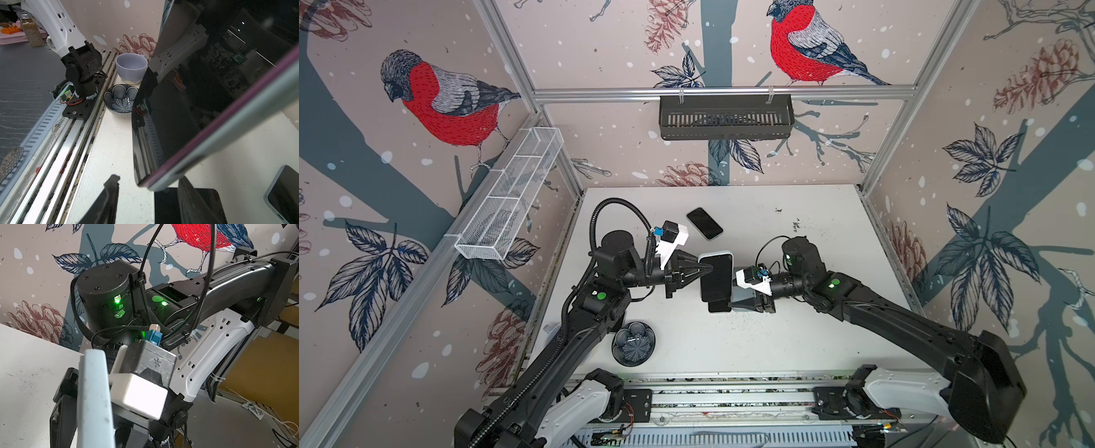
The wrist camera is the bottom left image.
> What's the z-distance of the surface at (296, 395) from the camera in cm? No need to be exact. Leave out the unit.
99
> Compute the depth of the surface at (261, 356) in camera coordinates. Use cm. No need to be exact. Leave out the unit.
92
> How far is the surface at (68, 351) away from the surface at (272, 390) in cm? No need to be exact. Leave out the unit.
80
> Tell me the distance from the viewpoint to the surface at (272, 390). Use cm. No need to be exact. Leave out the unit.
98
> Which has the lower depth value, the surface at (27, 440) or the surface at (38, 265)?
surface at (27, 440)
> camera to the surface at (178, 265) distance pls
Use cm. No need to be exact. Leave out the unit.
70
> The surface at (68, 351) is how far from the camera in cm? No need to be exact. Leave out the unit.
71
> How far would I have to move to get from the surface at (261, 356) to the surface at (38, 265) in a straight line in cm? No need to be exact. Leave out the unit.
85
